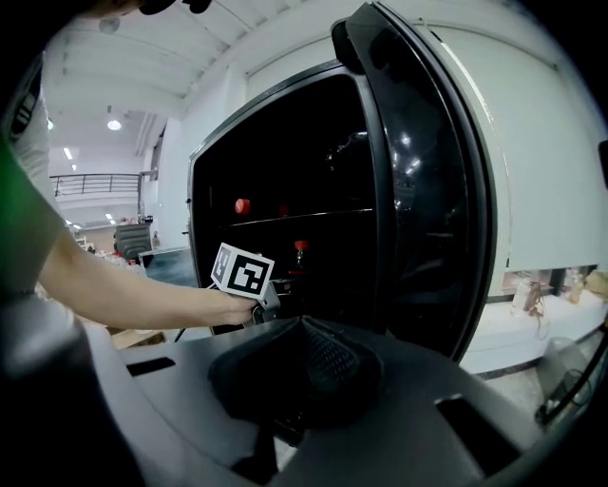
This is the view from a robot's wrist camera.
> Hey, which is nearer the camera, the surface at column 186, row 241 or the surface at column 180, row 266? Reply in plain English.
The surface at column 180, row 266 is closest.
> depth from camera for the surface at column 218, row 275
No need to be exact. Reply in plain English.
The surface at column 218, row 275 sits about 192 millimetres away.
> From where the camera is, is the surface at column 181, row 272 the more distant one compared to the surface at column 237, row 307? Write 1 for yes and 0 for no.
1
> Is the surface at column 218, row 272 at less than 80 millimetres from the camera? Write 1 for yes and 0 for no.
0
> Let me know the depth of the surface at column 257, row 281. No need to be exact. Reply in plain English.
Roughly 202 millimetres from the viewpoint.
